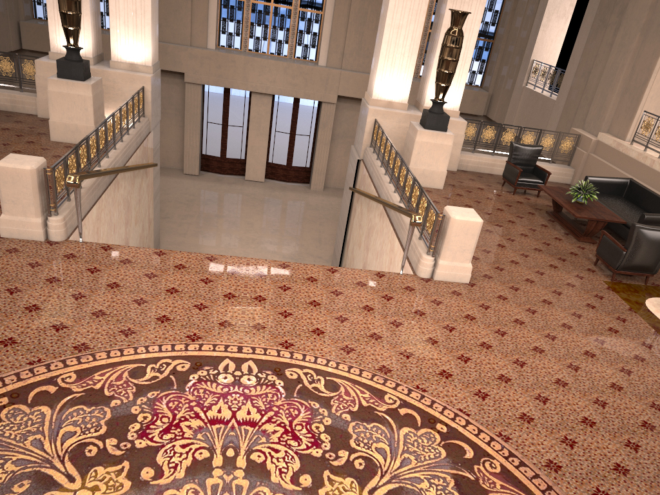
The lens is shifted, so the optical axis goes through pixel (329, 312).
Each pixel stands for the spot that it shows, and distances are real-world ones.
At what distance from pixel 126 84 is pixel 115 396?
7733 mm

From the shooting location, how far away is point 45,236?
622cm

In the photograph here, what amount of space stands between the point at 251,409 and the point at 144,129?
7.43m

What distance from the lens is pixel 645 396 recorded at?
5.33 m

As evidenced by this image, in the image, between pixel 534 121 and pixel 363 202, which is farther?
pixel 534 121

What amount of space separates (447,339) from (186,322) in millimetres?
2544

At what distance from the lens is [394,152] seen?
895cm

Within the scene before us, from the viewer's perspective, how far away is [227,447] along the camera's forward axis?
398cm

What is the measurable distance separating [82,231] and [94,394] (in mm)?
2687

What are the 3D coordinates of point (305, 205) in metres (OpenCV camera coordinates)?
(-0.72, -3.19, 16.97)

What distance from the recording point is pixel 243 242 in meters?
14.1

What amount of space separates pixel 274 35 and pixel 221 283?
43.7 ft

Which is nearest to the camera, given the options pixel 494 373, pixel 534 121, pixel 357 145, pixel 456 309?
pixel 494 373

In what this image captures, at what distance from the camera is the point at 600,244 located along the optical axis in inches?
311

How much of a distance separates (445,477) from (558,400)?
5.37 ft

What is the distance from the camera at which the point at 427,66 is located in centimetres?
1102

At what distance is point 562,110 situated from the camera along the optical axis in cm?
1336

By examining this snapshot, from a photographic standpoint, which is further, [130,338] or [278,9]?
[278,9]

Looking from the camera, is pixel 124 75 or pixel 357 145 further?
pixel 357 145

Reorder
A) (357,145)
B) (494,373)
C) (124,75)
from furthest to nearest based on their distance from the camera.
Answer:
(357,145) > (124,75) > (494,373)

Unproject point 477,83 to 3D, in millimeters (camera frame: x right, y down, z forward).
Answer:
(4663, -7226, 17900)

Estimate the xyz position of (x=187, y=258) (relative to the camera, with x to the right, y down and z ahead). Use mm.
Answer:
(-1598, -611, 6356)

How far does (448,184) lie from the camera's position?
34.5 ft
